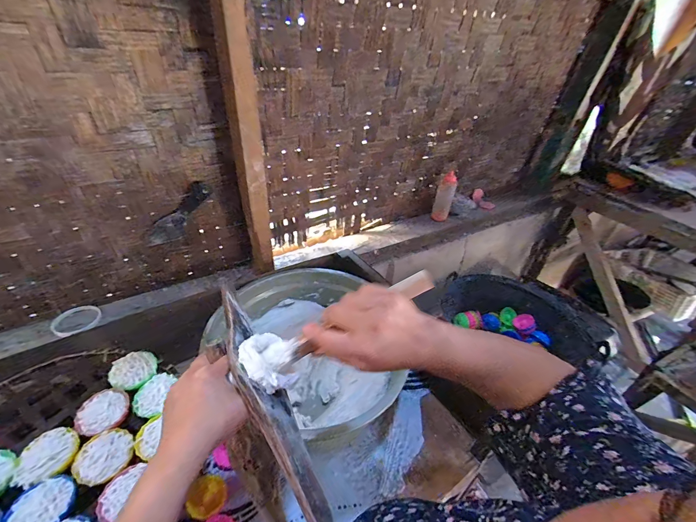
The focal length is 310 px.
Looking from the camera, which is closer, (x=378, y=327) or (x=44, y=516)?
(x=378, y=327)

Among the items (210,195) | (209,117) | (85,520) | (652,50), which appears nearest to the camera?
(85,520)

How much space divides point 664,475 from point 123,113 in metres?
0.824

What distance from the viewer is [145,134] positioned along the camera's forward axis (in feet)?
1.991

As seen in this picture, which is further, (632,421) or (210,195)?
(210,195)

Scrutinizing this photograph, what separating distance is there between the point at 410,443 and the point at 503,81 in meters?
1.108

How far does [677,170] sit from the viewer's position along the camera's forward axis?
142.7cm

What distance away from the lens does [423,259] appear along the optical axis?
3.886 feet

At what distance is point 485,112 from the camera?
1.089 metres

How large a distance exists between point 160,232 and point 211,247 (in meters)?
0.125

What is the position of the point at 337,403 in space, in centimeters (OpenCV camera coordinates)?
(-2.2, 30.1, 66.6)

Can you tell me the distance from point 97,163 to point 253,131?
295mm

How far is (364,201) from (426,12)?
51.8 cm

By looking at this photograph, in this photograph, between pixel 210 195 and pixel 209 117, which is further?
pixel 210 195

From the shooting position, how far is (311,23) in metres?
0.655

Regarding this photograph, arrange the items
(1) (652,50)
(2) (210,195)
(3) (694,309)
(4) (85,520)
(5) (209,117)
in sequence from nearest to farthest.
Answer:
1. (4) (85,520)
2. (5) (209,117)
3. (2) (210,195)
4. (1) (652,50)
5. (3) (694,309)

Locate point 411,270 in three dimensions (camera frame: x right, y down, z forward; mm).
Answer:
(238, 37, 1170)

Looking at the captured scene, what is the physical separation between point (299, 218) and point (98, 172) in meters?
0.483

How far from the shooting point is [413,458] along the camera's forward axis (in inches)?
24.50

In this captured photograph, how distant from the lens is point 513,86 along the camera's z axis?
1092 mm

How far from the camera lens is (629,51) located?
111.2 cm

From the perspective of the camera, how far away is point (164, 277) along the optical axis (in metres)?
0.822

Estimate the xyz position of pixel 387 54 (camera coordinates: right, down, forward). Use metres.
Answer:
(0.097, -0.512, 0.781)
